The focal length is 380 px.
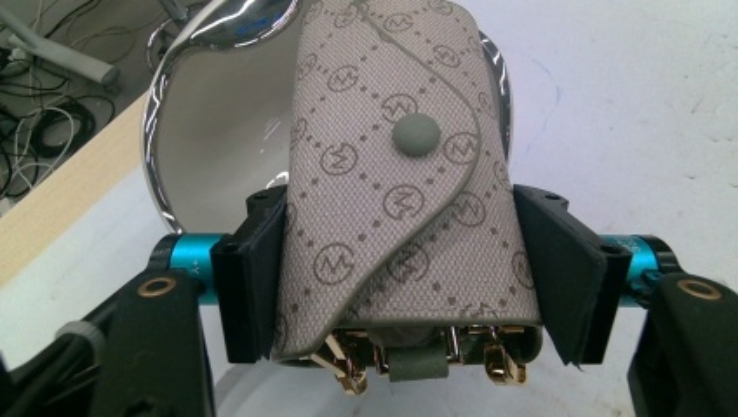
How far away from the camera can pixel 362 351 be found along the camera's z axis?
7.6 centimetres

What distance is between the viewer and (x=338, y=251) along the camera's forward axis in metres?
0.07

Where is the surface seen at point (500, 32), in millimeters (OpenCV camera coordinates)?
(90, -122, 259)

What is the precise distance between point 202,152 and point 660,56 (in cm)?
27.0

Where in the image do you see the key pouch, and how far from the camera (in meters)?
(401, 190), 0.070 meters

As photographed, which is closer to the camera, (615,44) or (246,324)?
(246,324)

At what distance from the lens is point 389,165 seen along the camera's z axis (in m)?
0.07

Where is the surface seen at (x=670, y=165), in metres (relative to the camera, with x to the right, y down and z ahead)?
(0.163, -0.023, 0.202)

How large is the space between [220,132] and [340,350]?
0.11 m

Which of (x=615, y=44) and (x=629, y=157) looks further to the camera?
(x=615, y=44)

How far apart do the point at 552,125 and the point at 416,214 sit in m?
0.19

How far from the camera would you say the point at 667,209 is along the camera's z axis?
0.630ft

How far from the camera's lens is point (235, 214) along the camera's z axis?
146 mm

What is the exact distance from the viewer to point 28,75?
1.33 meters

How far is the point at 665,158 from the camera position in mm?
204

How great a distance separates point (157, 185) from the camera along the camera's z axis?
124 mm

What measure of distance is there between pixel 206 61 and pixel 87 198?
19.2 centimetres

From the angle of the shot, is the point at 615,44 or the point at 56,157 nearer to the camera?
the point at 615,44

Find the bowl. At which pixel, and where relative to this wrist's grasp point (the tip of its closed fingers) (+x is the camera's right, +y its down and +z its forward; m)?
(201, 131), offset (-0.074, -0.037, 0.030)
